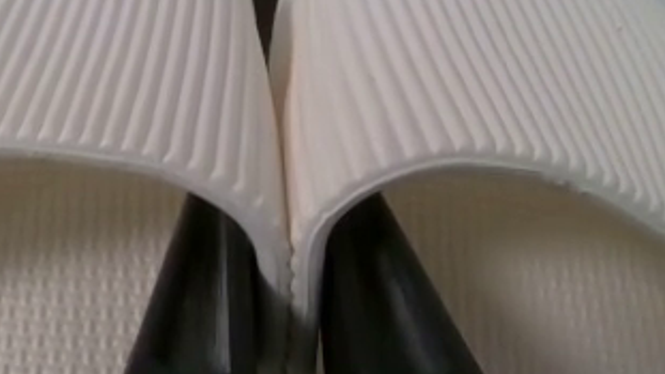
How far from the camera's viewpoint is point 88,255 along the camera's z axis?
0.128 metres

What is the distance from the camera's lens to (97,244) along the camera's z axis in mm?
128

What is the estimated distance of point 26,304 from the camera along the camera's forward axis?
0.122 m

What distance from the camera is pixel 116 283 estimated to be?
12.5cm
